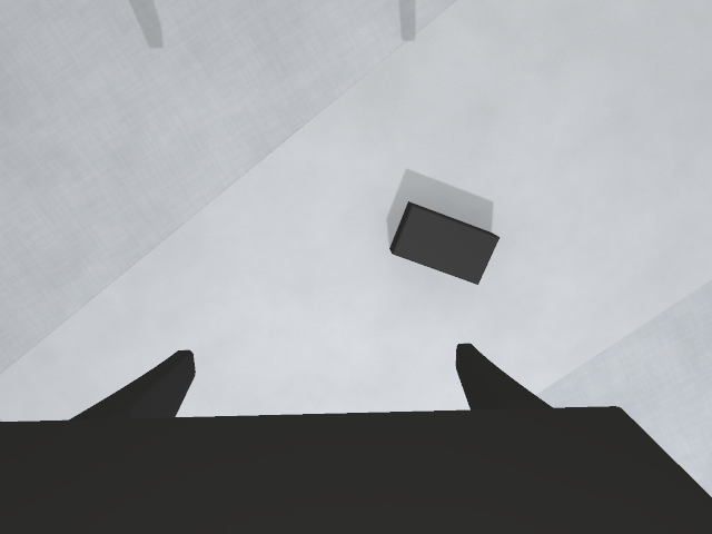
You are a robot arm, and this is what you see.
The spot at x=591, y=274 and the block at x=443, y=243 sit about 0.095 m from each other.
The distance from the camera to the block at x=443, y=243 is 0.241 m.
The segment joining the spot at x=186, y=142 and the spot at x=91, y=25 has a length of 0.070 m.
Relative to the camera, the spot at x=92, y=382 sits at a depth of 0.274 m.
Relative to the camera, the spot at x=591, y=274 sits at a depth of 0.264 m.
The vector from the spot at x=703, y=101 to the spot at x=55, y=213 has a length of 0.355 m.
